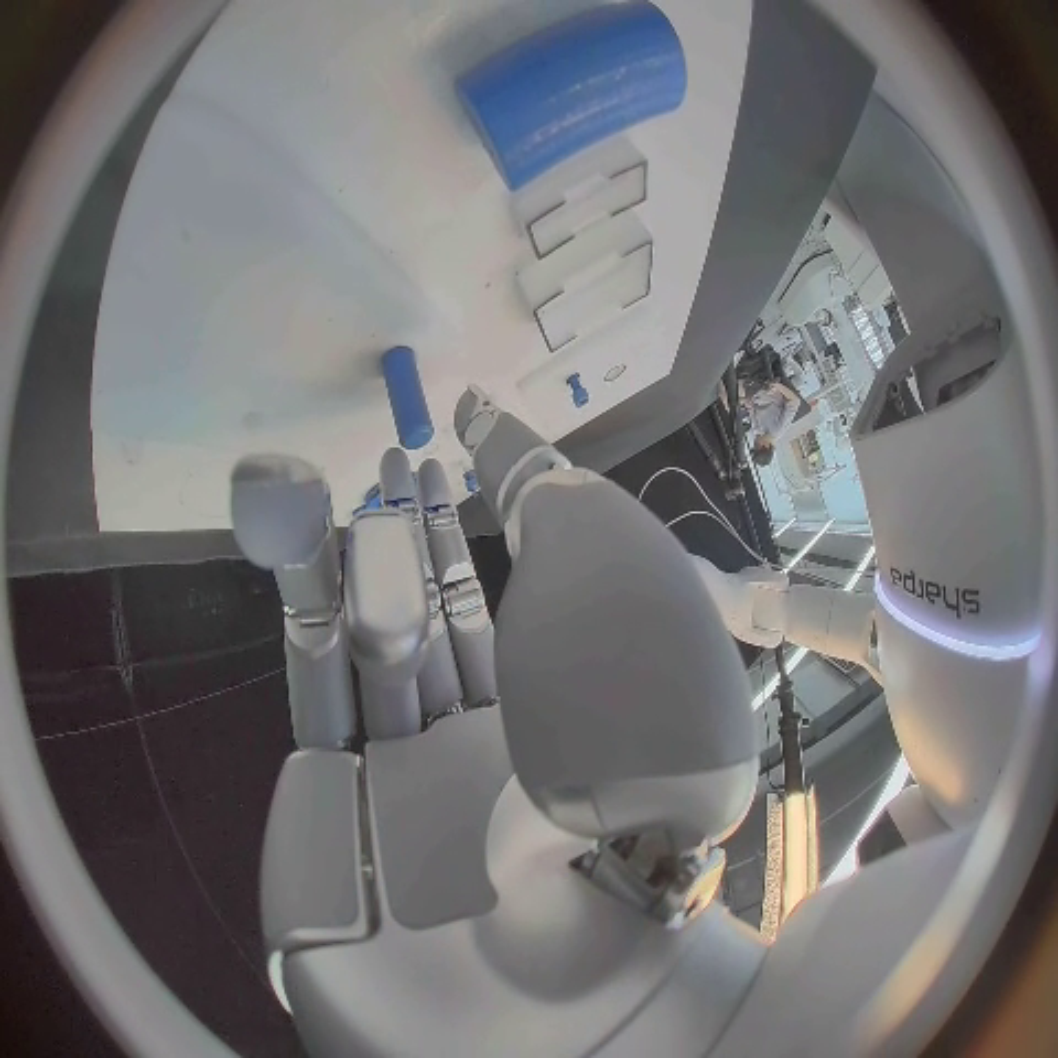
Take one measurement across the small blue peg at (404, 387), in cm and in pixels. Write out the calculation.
Physical size ≈ 4.3 cm
Edge pixels: (394, 346), (420, 449)
Apparent size = √((420 − 394)² + (449 − 346)²) = 106 px
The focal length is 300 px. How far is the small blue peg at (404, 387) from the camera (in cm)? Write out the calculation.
Distance from the camera = focal length × physical size / apparent size = 300 × 4.3 / 106 = 12.2 cm
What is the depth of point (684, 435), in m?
0.711
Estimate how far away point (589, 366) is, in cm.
22.5
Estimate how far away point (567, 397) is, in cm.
25.9
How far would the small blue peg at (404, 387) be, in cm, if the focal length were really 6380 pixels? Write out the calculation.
Distance from the camera = focal length × physical size / apparent size = 6380 × 4.3 / 106 = 258.8 cm
